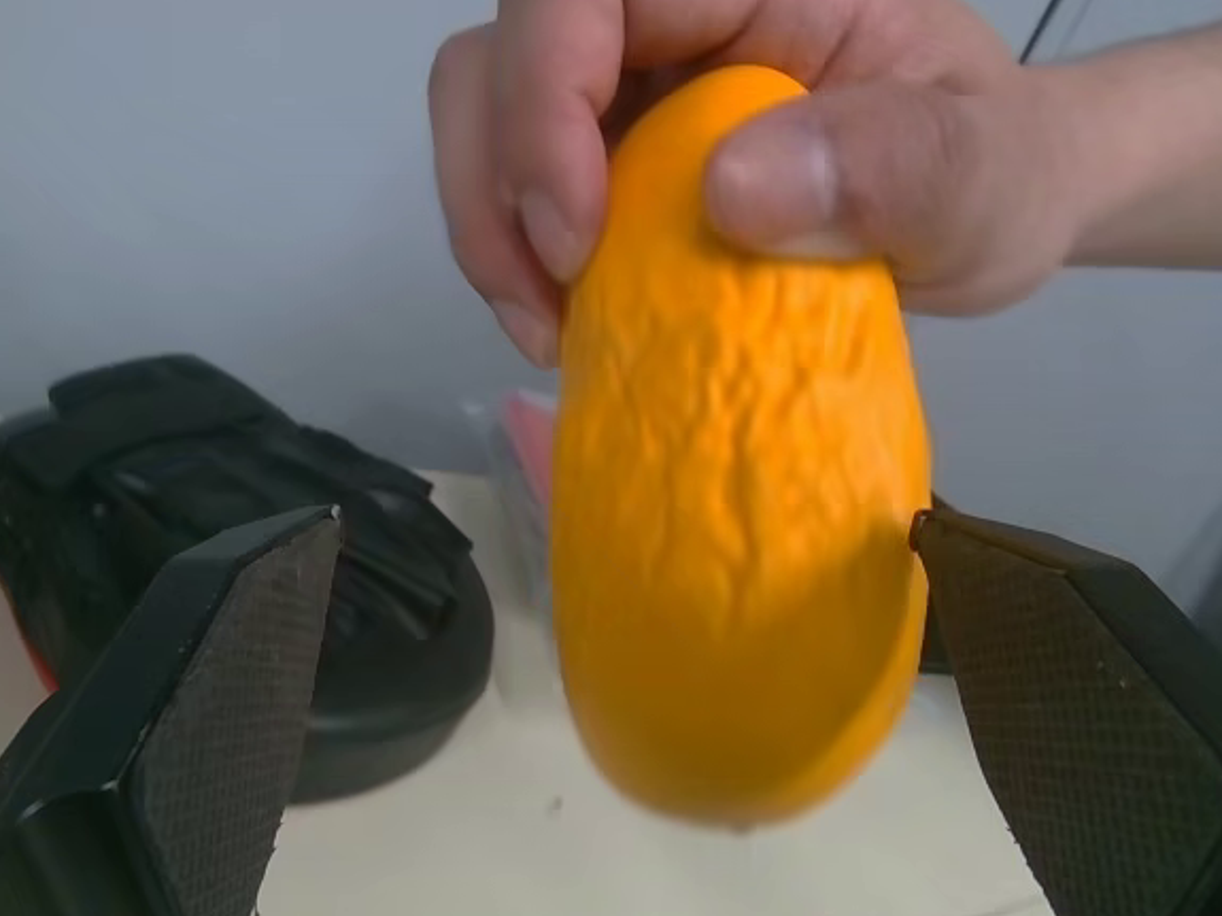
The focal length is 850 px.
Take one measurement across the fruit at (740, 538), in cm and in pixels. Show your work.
Actual span ~ 10.8 cm
Edges: (740, 66), (740, 821)
Span in the image = 821 - 66 = 755 px
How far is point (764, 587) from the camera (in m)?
0.096
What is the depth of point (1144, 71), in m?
0.163
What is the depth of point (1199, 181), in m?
0.170
